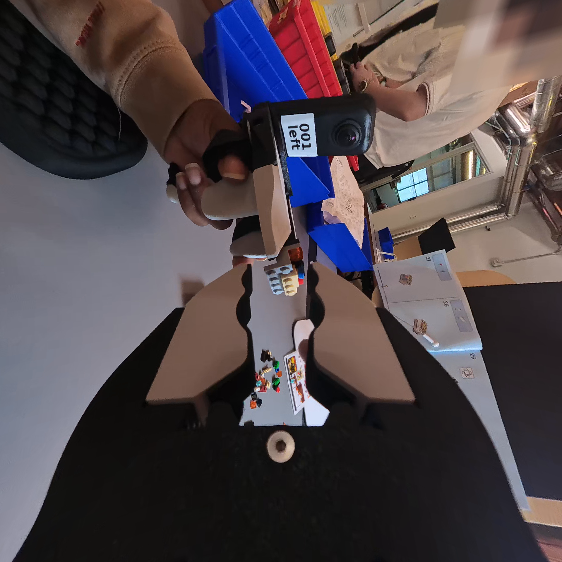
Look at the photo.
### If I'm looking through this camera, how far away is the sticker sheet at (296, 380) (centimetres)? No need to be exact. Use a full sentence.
From where the picture was taken, the sticker sheet at (296, 380) is about 43 cm away.

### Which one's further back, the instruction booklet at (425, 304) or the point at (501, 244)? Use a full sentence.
Of the pair the instruction booklet at (425, 304) and the point at (501, 244), the one farther out is the point at (501, 244).

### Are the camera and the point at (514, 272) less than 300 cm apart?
no

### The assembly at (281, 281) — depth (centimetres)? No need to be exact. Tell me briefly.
The assembly at (281, 281) is at a depth of 15 cm.

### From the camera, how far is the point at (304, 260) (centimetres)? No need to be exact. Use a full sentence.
The camera sees the point at (304, 260) at a depth of 58 cm.

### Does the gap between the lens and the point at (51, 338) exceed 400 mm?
no

